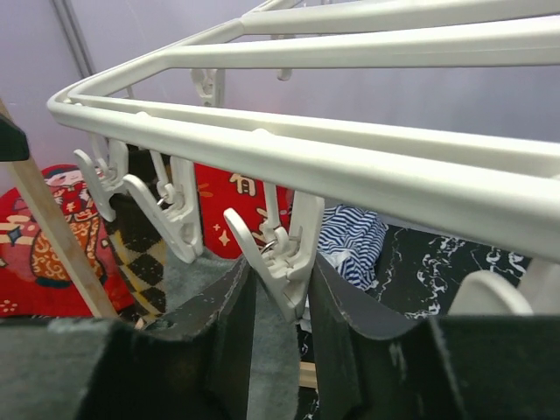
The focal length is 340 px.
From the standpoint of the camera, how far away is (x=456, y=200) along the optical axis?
63 mm

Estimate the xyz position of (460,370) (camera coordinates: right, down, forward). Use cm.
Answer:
(1.6, 1.4, 3.0)

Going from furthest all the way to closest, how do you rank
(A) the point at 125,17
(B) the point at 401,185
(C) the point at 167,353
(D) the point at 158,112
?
(A) the point at 125,17 → (D) the point at 158,112 → (B) the point at 401,185 → (C) the point at 167,353

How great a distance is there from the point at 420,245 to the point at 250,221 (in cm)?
35.3

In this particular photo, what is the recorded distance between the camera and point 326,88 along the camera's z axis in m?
0.651

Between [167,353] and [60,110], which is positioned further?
[60,110]

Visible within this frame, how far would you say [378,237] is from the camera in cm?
65.7

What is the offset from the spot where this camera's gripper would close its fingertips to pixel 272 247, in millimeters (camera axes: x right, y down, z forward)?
(-2, -8, -29)

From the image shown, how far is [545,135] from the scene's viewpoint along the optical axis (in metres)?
0.540

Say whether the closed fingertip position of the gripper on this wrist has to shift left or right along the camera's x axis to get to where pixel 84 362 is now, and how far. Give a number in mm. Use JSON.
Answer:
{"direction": "left", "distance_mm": 17}

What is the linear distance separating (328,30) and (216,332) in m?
0.239

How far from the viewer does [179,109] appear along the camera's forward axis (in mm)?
131

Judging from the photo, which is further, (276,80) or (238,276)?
(276,80)

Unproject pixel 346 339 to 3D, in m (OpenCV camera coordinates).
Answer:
(0.010, 0.020, 0.055)

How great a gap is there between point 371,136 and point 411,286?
58.7 centimetres

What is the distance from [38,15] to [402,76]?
2.594ft

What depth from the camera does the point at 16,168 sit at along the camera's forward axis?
1.072 ft

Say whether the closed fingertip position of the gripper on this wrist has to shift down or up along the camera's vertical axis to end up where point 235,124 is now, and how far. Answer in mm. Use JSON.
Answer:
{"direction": "up", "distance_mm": 49}

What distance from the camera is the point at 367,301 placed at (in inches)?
3.50

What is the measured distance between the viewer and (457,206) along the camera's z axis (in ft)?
0.208

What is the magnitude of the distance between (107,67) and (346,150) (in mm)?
951

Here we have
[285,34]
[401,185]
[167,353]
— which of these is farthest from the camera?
[285,34]

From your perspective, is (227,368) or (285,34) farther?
(285,34)

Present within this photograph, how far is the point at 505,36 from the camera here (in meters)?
0.118

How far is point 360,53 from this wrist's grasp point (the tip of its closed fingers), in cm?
9.8

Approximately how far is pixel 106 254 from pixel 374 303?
1.924 feet

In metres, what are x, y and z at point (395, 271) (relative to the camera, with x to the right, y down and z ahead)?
(0.212, 0.109, 0.644)
